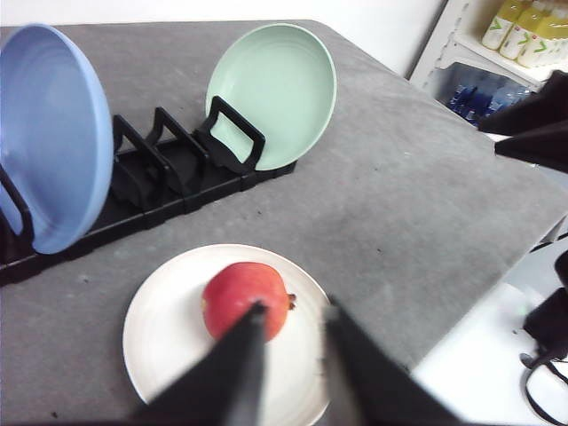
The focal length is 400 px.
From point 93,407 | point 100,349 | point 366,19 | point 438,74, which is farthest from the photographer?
point 438,74

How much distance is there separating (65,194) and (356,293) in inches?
12.84

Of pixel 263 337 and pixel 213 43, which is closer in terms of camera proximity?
pixel 263 337

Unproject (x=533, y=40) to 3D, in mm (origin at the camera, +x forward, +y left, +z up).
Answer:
(1426, -841, 607)

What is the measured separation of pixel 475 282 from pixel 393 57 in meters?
1.256

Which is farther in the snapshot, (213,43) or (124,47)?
(213,43)

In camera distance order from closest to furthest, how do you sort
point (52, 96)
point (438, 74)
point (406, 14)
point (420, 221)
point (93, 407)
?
point (93, 407), point (52, 96), point (420, 221), point (406, 14), point (438, 74)

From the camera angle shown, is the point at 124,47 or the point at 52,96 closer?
the point at 52,96

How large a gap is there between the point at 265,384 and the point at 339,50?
88.3 cm

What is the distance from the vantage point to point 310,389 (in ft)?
1.215

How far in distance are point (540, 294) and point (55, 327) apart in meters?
0.604

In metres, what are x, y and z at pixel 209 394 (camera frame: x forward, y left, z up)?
(0.076, 0.016, -0.034)

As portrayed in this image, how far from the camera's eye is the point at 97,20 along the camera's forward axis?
2.612 feet

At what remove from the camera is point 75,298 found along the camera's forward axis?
1.242ft

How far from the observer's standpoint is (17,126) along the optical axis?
416 millimetres

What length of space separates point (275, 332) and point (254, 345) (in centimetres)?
28.7

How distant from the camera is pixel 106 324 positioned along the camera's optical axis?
37.0 cm

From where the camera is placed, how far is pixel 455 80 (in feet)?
5.923

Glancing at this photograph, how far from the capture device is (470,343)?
476mm

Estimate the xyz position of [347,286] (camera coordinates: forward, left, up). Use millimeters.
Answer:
(483, -62, -89)

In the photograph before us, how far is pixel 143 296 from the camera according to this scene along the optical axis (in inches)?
14.73

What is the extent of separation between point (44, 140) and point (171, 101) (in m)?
0.271

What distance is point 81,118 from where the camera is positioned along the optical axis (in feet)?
1.164
